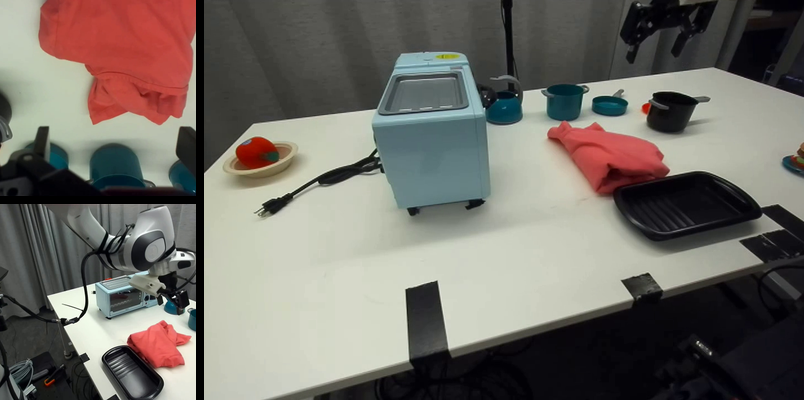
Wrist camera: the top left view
the point at (46, 109) distance to camera:
0.456 m
straight-line distance the towel located at (129, 31) to the point at (11, 135):
0.253 m
deeper object, the point at (73, 66) vs the towel located at (129, 31):
the point at (73, 66)
the point at (73, 59) distance from lens:
0.361 m
the point at (162, 118) range from camera:
0.441 m
camera range to the point at (11, 135):
0.389 m
range to the point at (150, 62):
0.349 m
the point at (73, 59) distance from the point at (150, 62):
0.111 m
